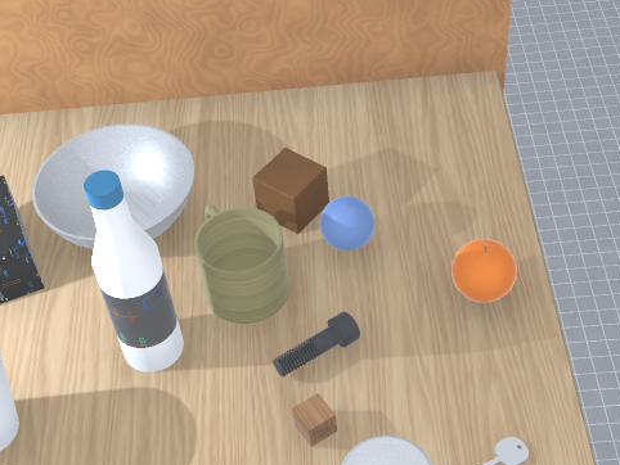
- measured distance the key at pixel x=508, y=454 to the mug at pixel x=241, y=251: 345 mm
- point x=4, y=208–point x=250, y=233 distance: 257 mm
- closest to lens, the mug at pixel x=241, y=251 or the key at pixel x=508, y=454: the key
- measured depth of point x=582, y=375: 1961 mm
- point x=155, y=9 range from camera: 1190 mm
